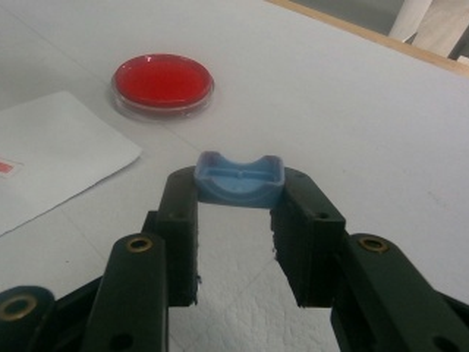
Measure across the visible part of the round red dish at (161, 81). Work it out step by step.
Actual size: about 7.4 cm
Opposite edges: (113, 83), (211, 83)
Size in the image = 211 - 113 = 98 px
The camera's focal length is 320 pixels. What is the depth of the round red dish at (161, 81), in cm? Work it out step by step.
Depth = focal length * actual size / size in the image = 320 * 7.4 / 98 = 24.2 cm
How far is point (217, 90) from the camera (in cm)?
27.2
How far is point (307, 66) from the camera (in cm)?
31.6
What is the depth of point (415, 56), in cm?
40.4
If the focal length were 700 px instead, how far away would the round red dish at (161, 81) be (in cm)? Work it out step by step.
Depth = focal length * actual size / size in the image = 700 * 7.4 / 98 = 52.9 cm
